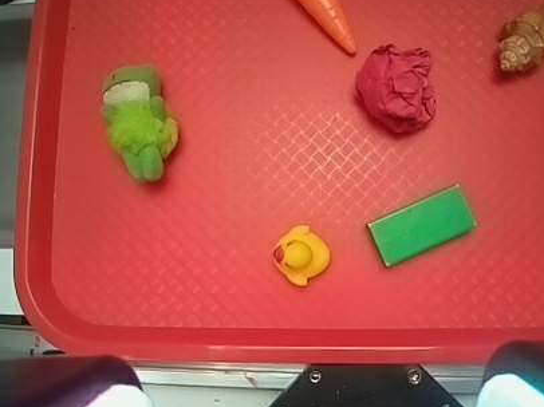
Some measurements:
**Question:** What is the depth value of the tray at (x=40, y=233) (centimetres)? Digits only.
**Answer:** 30.5

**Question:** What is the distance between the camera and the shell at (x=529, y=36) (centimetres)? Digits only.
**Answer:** 26.9

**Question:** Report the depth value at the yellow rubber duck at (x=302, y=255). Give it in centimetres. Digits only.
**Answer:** 27.6

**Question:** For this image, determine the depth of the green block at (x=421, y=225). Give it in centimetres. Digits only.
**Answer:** 27.5

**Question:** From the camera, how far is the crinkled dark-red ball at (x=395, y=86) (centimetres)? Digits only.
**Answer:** 26.6

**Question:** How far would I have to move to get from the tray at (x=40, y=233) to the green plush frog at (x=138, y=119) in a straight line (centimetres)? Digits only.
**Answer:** 10.6

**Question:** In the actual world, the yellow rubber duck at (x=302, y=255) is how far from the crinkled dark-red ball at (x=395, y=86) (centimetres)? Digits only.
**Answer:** 11.8

